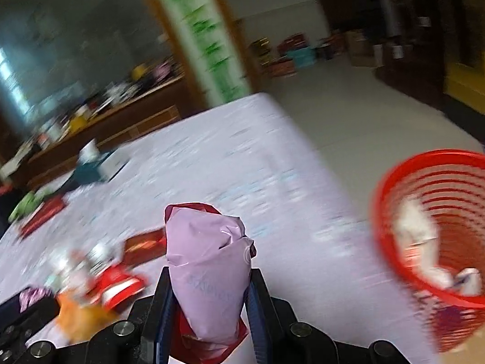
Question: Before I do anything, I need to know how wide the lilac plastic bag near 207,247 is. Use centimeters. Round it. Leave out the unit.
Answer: 3

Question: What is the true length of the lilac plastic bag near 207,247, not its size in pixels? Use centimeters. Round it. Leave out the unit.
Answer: 5

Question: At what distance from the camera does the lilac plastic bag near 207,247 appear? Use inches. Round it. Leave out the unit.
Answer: 4

